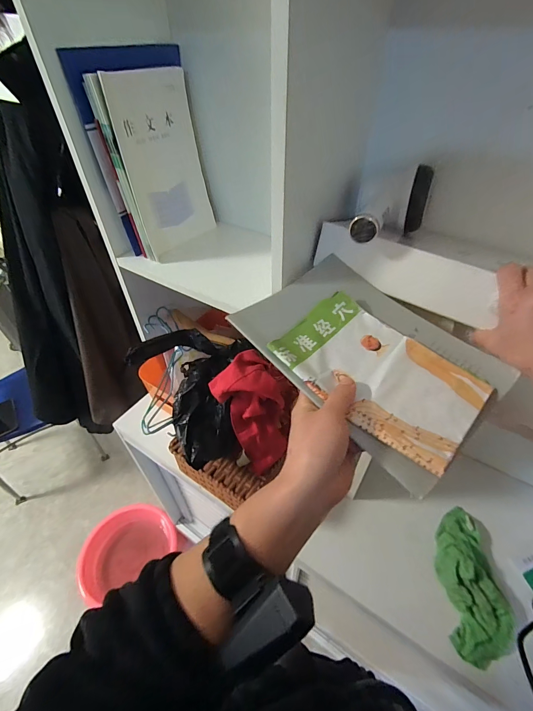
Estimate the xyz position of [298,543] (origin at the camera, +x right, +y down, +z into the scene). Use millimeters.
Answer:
(26, 152, 262)

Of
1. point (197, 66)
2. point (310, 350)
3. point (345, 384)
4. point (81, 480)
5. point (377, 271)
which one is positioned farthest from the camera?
point (81, 480)

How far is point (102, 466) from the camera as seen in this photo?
5.107 feet

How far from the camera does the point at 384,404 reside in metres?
0.307

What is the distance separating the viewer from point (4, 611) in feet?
3.857

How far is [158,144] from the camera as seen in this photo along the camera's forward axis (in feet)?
1.796

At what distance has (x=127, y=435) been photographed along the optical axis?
31.65 inches

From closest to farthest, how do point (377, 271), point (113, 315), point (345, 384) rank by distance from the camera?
point (345, 384), point (377, 271), point (113, 315)

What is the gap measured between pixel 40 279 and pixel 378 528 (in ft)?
2.896

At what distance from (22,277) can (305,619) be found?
0.843 m

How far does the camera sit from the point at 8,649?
1097mm

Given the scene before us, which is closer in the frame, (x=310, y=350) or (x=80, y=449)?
(x=310, y=350)

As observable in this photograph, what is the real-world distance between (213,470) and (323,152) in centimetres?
55.5

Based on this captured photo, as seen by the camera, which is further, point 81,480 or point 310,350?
point 81,480

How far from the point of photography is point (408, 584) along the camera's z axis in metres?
0.563

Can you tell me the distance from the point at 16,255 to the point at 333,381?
759 mm

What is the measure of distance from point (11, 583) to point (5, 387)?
0.759 metres

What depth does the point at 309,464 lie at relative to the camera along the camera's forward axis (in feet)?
0.848

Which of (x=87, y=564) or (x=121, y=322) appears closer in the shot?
(x=121, y=322)

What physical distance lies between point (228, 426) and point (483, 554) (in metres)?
0.505

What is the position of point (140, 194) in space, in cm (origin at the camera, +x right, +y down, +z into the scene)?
(-21.0, -26.8, 53.8)

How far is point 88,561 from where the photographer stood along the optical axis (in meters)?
1.180

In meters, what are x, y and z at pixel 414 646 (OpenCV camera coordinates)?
(0.235, 0.460, 0.512)
